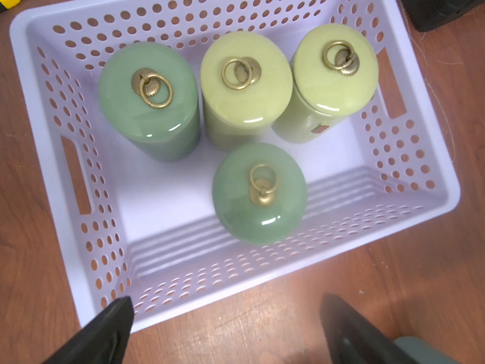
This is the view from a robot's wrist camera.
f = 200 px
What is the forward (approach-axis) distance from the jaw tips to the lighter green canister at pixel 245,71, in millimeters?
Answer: 123 millimeters
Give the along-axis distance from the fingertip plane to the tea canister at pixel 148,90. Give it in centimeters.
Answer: 11.0 centimeters
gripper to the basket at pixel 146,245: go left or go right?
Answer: Left
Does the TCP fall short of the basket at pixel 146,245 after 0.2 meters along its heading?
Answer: No
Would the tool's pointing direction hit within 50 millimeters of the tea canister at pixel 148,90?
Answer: No
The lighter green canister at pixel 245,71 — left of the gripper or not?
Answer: No
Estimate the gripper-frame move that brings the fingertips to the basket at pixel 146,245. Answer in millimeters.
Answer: 95 millimeters left; 77 millimeters down; 121 millimeters forward
